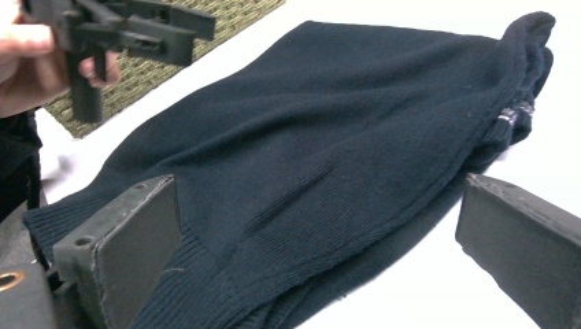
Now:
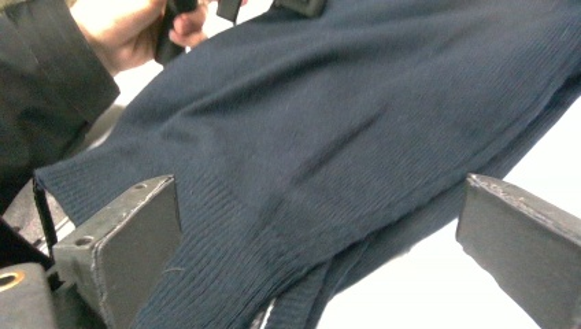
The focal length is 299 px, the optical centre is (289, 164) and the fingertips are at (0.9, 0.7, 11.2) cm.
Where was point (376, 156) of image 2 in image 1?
[320, 210]
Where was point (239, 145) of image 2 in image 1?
[208, 195]
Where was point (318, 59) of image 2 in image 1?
[280, 121]
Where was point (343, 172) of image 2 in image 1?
[290, 223]
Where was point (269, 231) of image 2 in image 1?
[222, 276]
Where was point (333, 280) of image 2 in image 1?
[274, 320]
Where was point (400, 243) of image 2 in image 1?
[338, 288]
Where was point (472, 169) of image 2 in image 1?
[400, 223]
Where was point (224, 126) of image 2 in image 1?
[197, 177]
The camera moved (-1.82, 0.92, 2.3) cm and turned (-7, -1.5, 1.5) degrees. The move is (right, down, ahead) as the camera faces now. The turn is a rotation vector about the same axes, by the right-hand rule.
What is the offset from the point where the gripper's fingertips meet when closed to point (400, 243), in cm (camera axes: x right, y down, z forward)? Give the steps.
In image 1: (338, 288)
Lens distortion: small
With the camera's turn undone = (338, 288) rotated by (7, 1.5, -1.5) degrees = (347, 246)
Disparity in x = 347 - 400 = -53 px
Pixels from centre = 347 - 289 = 58 px
Depth = (focal length * move right - pixels from centre * move ahead) / disparity = (299 * (-1.82) - 58 * 2.3) / (-53) = (-544.18 - 133.4) / (-53) = -677.58 / (-53) = 12.8 cm
Right of the camera = (x - centre x) * depth / focal length = (400 - 289) * 12.8 / 299 = 4.8 cm
Down from the camera = (y - centre y) * depth / focal length = (243 - 164) * 12.8 / 299 = 3.4 cm
Offset = (right, down, depth) - fingertips = (4.8, 3.4, 12.8) - (0.9, 0.7, 11.2) = (3.9, 2.7, 1.6) cm
Is that point where the fingertips would close? no
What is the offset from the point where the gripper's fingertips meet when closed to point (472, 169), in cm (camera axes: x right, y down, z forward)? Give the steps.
In image 1: (400, 223)
Lens distortion: small
With the camera's turn undone = (400, 223) rotated by (7, 1.5, -1.5) degrees = (408, 183)
Disparity in x = 408 - 472 = -64 px
Pixels from centre = 408 - 289 = 119 px
Depth = (focal length * move right - pixels from centre * move ahead) / disparity = (299 * (-1.82) - 119 * 2.3) / (-64) = (-544.18 - 273.7) / (-64) = -817.88 / (-64) = 12.8 cm
Right of the camera = (x - centre x) * depth / focal length = (472 - 289) * 12.8 / 299 = 7.8 cm
Down from the camera = (y - centre y) * depth / focal length = (169 - 164) * 12.8 / 299 = 0.2 cm
Offset = (right, down, depth) - fingertips = (7.8, 0.2, 12.8) - (0.9, 0.7, 11.2) = (6.9, -0.5, 1.6) cm
Is that point where the fingertips would close? no
